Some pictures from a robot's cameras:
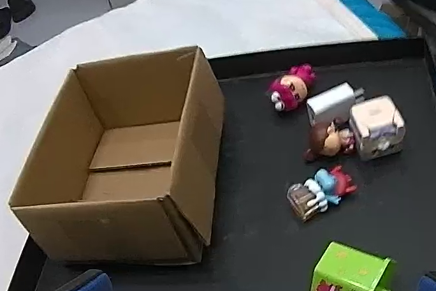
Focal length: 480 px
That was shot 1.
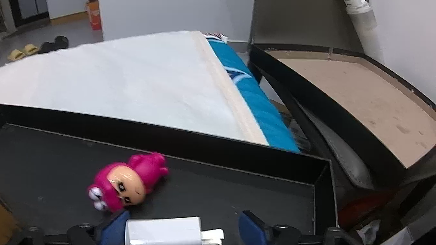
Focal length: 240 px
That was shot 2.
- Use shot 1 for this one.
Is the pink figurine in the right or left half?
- right
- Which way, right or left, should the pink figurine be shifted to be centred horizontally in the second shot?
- right
